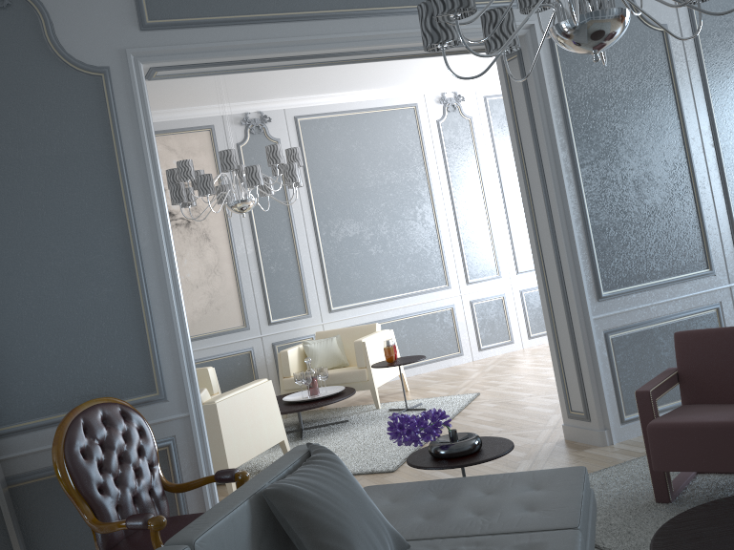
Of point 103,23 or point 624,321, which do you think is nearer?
point 103,23

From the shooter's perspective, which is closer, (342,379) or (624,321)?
(624,321)

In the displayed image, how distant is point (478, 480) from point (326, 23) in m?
2.23

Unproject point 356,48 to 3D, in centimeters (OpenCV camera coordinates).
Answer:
(-5, -110, 405)

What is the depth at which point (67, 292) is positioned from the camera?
11.3 feet

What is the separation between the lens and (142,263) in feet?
11.7

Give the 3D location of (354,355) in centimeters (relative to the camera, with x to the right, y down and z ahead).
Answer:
(-11, 68, 721)

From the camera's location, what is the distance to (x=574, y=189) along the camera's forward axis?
176 inches

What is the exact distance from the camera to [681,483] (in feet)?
11.8

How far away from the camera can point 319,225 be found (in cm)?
779

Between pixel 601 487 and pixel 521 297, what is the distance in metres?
4.91

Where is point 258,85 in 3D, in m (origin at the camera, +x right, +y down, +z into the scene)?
(-0.90, -1.57, 6.93)

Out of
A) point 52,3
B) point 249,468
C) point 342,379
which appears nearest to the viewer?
point 52,3

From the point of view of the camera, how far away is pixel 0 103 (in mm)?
3380

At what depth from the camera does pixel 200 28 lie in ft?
12.2

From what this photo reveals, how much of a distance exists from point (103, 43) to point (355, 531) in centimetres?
243

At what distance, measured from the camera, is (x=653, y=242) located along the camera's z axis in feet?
15.3

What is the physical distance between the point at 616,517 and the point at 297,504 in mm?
1797

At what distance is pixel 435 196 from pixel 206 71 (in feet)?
15.0

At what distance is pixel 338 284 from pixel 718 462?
16.2 feet

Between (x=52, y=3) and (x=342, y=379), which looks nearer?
(x=52, y=3)

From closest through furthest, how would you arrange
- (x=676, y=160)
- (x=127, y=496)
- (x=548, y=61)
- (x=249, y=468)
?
1. (x=127, y=496)
2. (x=548, y=61)
3. (x=676, y=160)
4. (x=249, y=468)

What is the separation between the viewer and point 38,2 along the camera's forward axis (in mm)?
3446
